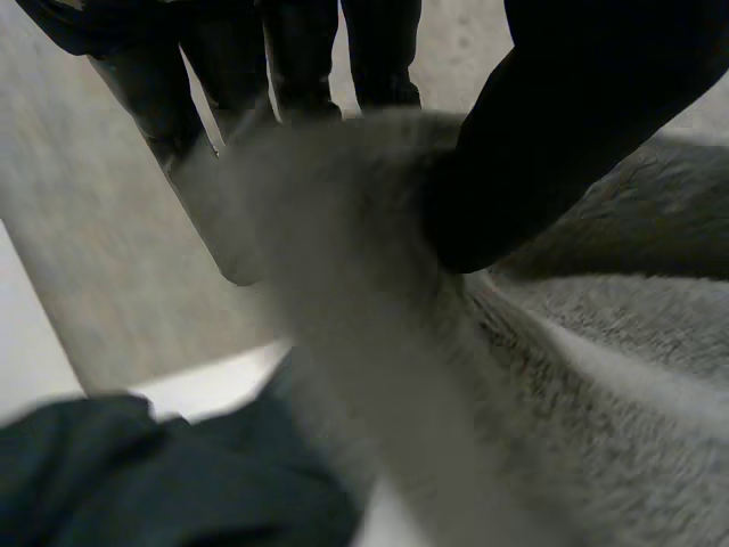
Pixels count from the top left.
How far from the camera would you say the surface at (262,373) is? 60cm
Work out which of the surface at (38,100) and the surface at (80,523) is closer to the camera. the surface at (80,523)
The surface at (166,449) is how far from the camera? 39cm
